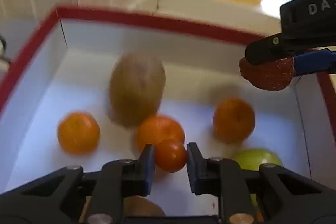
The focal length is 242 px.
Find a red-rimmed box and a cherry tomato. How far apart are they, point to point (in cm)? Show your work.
Red-rimmed box: pixel (6, 78), depth: about 16.8 cm
Cherry tomato: pixel (170, 155), depth: about 13.5 cm
Difference in the image plane: about 14.8 cm
Depth difference = 16.8 - 13.5 = 3.3 cm
Total distance = sqrt(difference in the image plane^2 + depth difference^2) = sqrt(14.8^2 + 3.3^2) = 15.2 cm
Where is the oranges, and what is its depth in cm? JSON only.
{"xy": [78, 132], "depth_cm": 18.6}
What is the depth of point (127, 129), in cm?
22.5
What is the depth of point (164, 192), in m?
0.188
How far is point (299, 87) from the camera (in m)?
0.268
